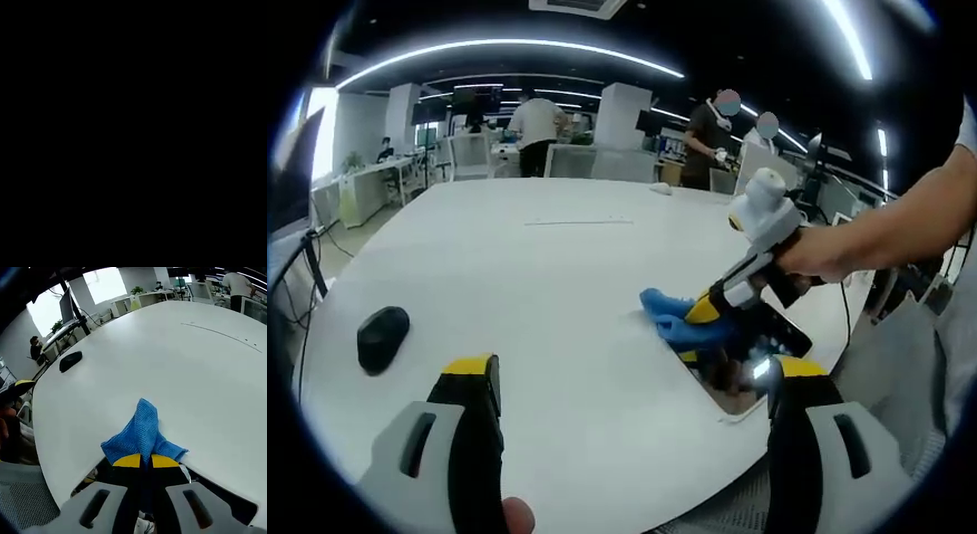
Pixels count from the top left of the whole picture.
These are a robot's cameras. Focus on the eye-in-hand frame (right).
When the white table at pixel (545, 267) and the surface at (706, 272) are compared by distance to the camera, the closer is the white table at pixel (545, 267).
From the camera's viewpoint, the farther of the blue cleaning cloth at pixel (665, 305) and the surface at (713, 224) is the surface at (713, 224).
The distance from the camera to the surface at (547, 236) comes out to 0.53m.
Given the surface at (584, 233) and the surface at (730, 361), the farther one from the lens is the surface at (584, 233).
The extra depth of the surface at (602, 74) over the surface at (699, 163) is 2.37m.
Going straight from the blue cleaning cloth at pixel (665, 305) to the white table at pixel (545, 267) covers 0.23m.
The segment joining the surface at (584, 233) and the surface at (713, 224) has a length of 0.50m.
